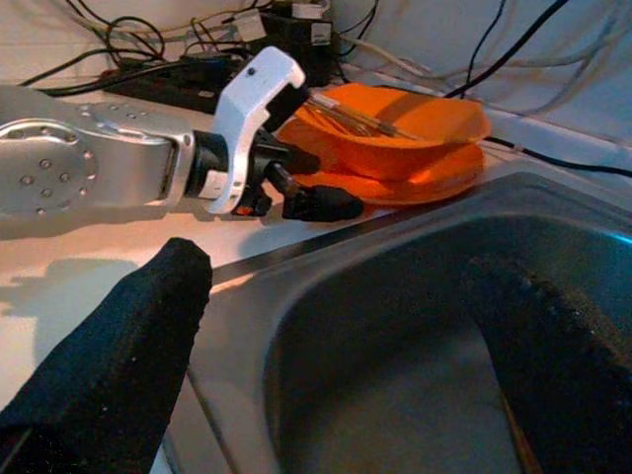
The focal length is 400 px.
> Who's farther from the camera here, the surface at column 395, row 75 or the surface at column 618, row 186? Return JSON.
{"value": "surface at column 395, row 75"}
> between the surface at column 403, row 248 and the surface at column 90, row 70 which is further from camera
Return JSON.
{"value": "surface at column 90, row 70"}
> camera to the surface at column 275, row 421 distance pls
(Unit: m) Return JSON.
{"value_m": 0.190}
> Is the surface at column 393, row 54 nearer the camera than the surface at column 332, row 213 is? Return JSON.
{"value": false}
